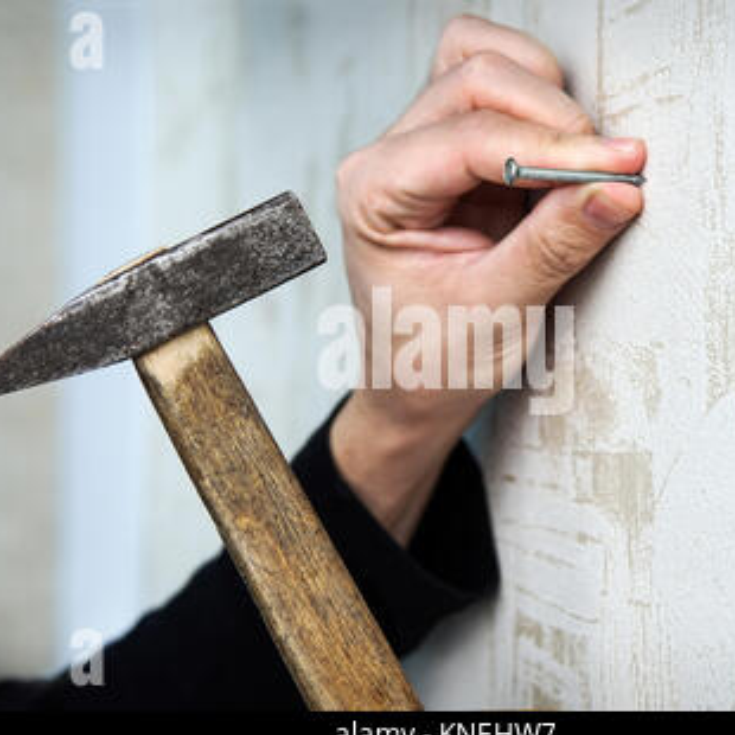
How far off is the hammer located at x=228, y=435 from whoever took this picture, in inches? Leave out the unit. 16.9
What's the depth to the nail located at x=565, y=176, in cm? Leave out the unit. 43.7
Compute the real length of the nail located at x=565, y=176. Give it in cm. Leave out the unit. 3.8
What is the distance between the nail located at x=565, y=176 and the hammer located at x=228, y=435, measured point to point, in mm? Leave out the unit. 116
